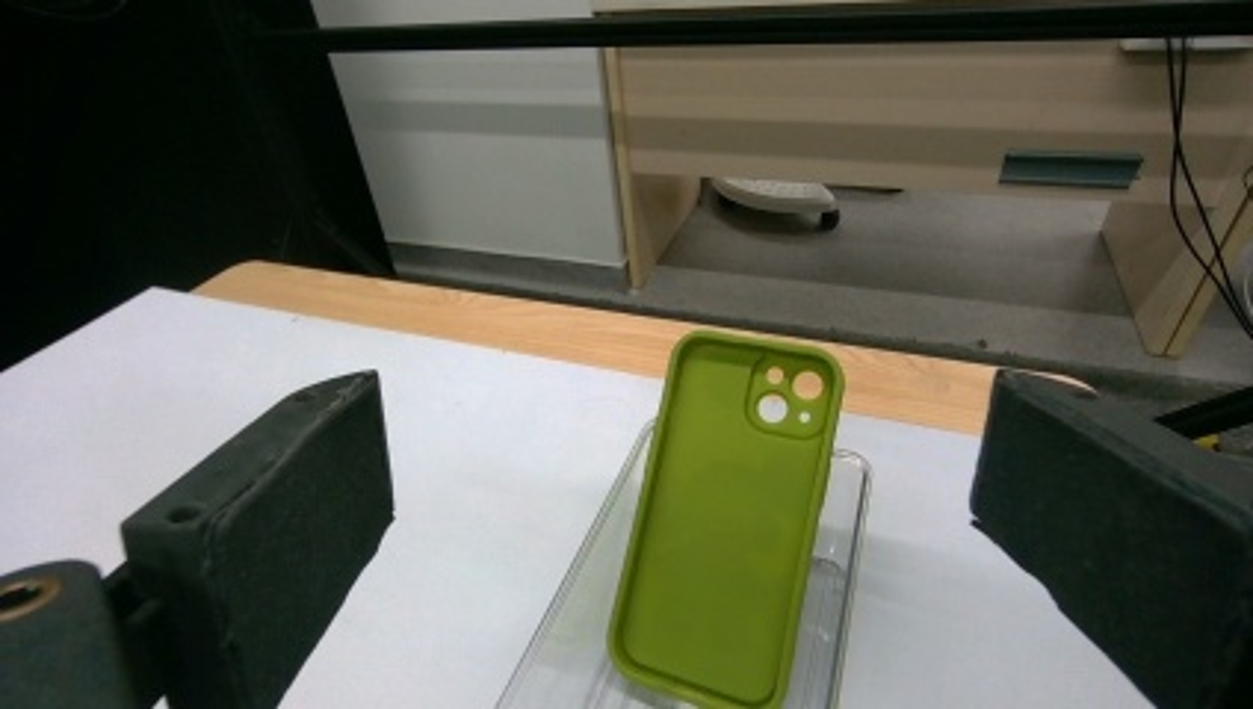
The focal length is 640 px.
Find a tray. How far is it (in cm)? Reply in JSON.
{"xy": [568, 675], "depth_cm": 25.4}
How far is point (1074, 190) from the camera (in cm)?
118.9
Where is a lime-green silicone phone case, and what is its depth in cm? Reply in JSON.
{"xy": [716, 568], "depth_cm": 27.0}
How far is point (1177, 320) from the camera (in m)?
1.265
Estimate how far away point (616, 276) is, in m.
1.716
